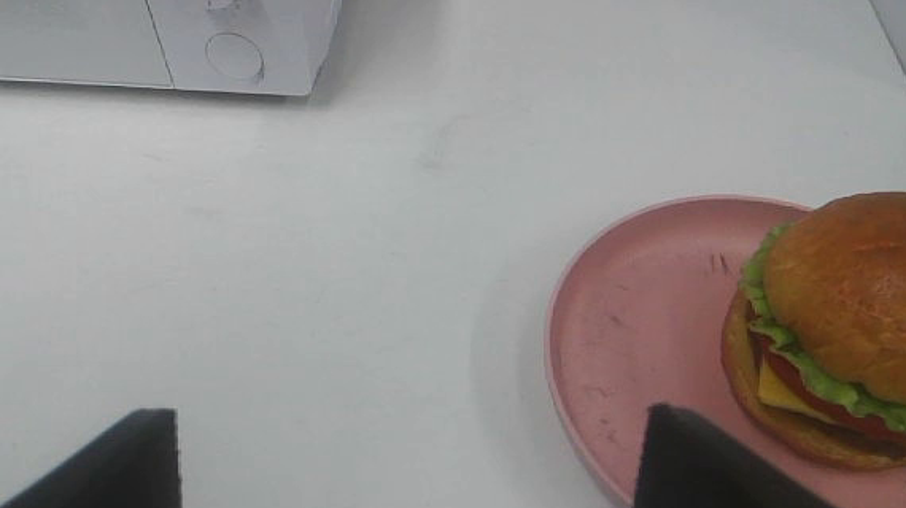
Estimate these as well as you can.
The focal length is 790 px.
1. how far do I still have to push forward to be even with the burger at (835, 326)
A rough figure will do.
about 188 millimeters
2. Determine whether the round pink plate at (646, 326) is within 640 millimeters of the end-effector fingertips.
yep
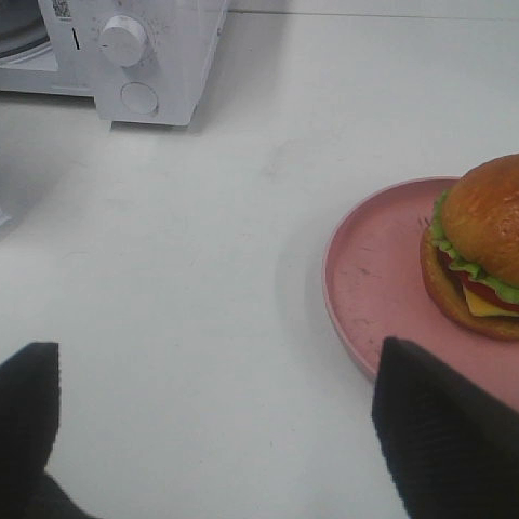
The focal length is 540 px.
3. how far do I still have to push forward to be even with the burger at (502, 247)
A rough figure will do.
about 186 millimeters
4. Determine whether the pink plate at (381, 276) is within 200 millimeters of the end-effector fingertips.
nope
